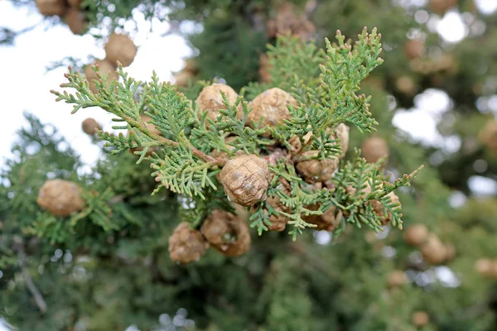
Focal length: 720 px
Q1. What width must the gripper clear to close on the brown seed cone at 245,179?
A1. 3 centimeters

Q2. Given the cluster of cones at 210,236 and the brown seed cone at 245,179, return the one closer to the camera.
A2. the brown seed cone

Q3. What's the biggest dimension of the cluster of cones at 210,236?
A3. 5 centimeters

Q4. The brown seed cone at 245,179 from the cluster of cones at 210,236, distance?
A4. 9 centimeters

